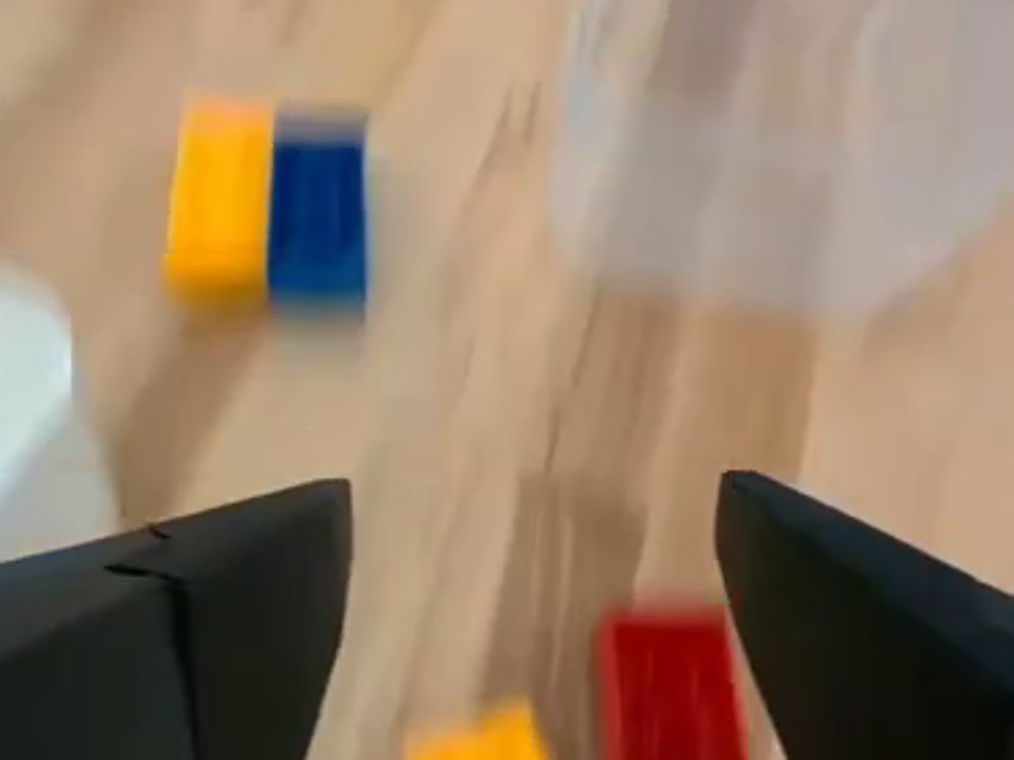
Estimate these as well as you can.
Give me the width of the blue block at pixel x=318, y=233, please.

3 cm

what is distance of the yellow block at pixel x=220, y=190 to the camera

30 cm

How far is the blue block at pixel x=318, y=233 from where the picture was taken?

29 cm

